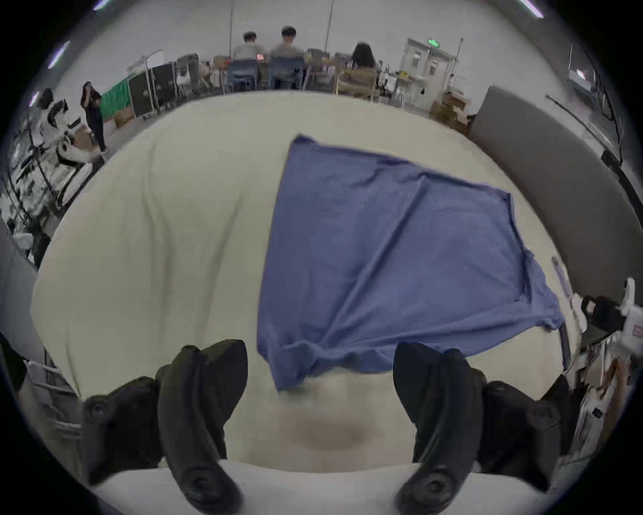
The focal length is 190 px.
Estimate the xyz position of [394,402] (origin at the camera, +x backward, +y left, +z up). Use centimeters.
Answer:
(-15.1, -7.4, -14.8)

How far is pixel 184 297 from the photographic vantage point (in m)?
0.18

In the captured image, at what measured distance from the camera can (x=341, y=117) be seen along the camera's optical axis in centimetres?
56.2

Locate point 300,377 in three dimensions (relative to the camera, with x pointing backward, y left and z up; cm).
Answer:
(-15.6, 2.0, -11.1)

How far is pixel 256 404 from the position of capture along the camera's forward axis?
5.48 inches

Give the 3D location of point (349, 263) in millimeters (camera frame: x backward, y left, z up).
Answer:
(-226, -33, -6)

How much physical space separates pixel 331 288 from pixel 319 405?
123 millimetres

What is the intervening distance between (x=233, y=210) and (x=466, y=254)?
382mm

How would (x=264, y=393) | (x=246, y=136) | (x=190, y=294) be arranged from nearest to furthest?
(x=264, y=393) < (x=190, y=294) < (x=246, y=136)

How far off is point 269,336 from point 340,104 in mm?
968

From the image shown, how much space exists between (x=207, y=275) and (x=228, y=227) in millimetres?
76

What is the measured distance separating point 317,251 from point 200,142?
46.9cm

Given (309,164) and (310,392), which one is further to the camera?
(309,164)

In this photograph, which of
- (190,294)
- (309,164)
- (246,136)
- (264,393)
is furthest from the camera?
(246,136)

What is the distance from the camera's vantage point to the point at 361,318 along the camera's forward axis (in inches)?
7.50

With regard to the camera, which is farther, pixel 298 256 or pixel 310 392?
pixel 298 256

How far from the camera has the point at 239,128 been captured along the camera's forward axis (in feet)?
1.44

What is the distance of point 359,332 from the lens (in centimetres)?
18.5

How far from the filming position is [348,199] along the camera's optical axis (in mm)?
295

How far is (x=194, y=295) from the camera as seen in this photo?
0.18m

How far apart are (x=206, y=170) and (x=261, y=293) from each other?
0.29m

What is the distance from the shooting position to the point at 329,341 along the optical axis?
177 millimetres

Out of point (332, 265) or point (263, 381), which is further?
point (332, 265)
